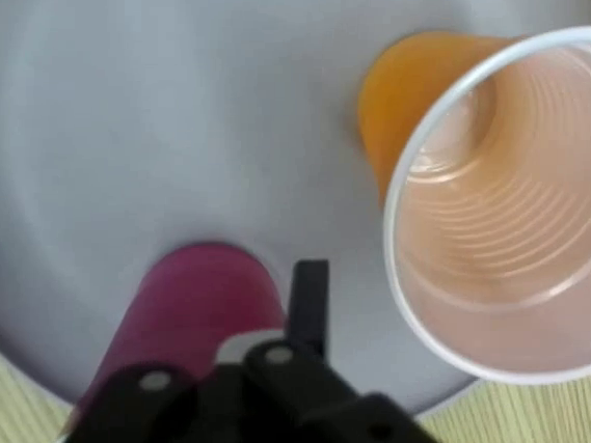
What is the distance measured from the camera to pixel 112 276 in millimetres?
306

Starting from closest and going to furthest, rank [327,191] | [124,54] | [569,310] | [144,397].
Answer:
1. [144,397]
2. [569,310]
3. [124,54]
4. [327,191]

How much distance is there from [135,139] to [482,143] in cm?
13.1

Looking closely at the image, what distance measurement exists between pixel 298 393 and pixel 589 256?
5.68 inches

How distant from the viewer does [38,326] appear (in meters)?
0.306

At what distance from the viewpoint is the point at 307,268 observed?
0.520ft

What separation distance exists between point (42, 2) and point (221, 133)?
0.075 m

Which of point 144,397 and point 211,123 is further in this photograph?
point 211,123

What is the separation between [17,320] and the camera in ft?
0.996

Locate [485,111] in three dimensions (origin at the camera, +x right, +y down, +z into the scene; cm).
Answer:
(7.2, -4.2, 28.6)

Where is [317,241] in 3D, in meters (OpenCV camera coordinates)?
(0.009, 0.008, 0.307)

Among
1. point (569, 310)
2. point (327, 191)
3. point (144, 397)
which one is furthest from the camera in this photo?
point (327, 191)

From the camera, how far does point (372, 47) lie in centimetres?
27.9

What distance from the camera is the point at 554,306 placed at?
220 mm

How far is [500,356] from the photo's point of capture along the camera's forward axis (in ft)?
0.671

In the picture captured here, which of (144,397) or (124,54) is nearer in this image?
(144,397)

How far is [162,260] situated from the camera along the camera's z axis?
299mm

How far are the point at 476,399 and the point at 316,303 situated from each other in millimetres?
233

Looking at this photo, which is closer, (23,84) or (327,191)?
(23,84)

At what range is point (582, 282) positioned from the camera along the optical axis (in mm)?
221

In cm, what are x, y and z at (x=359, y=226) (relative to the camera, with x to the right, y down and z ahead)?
(2.6, 0.2, 30.5)

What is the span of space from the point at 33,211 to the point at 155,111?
6.0 cm

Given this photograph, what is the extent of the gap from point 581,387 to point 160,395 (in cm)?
29.0
